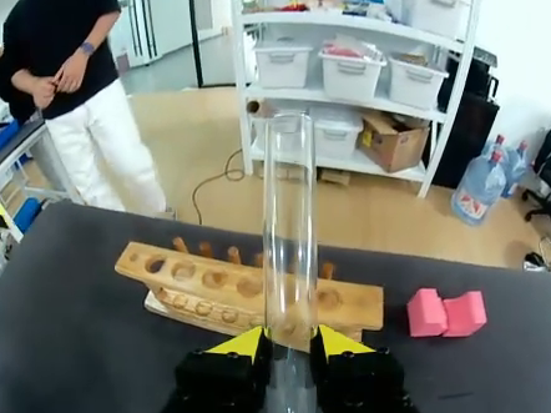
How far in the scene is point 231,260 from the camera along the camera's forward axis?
232mm

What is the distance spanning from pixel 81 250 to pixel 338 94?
118.7 centimetres

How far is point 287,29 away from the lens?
1.427 m

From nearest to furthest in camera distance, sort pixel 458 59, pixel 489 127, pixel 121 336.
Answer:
pixel 121 336, pixel 458 59, pixel 489 127

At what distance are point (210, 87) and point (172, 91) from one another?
1.874 feet

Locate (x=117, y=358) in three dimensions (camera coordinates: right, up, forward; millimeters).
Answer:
(-184, -164, 221)

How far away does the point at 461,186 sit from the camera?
4.383ft

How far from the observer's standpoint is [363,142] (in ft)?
4.978

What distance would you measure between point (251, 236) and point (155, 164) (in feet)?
6.201

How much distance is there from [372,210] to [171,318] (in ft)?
4.481

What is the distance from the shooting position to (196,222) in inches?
57.76

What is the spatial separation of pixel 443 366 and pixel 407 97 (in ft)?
4.181

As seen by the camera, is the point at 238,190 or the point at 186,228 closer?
the point at 186,228

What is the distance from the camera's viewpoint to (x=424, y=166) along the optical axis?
155.4cm

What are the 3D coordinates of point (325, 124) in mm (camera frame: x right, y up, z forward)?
(270, 458, 1388)

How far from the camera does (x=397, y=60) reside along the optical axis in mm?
1031

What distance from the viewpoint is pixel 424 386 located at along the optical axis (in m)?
0.190

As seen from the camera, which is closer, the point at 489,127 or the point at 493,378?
the point at 493,378

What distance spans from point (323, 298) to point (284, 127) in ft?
0.424

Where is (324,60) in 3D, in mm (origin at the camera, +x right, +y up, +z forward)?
(204, 661, 1039)

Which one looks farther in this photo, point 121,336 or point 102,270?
point 102,270

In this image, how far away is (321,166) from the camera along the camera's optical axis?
1643 mm

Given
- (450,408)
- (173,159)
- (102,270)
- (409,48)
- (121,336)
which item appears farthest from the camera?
(173,159)
